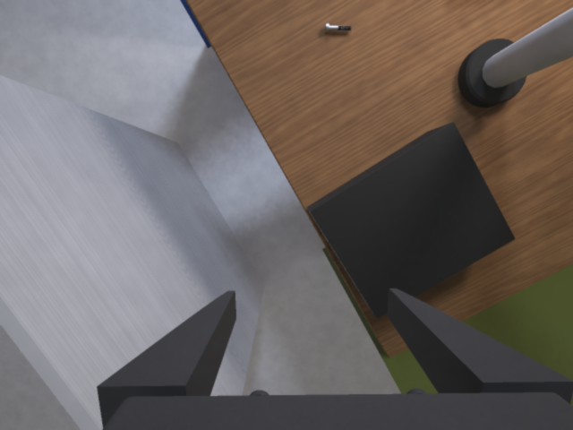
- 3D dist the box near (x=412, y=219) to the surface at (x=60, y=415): 194.2 centimeters
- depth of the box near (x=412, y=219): 34.3 centimeters
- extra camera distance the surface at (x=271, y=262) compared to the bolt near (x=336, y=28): 83.1 centimeters
